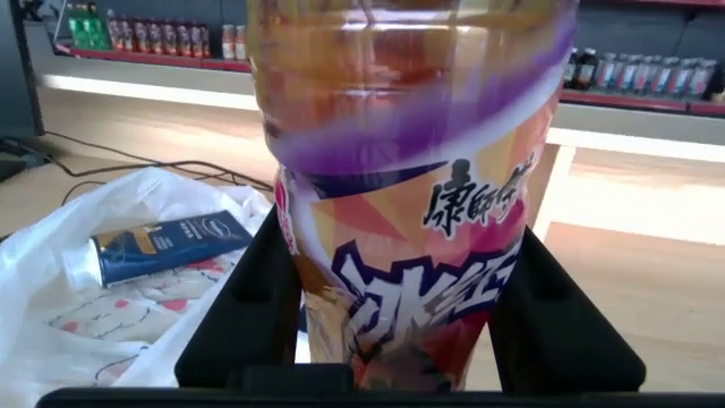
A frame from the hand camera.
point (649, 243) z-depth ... 54.4 centimetres
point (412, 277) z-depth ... 7.5 centimetres
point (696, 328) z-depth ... 40.9 centimetres
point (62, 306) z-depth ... 37.8 centimetres
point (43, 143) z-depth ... 69.9 centimetres
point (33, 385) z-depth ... 29.7 centimetres
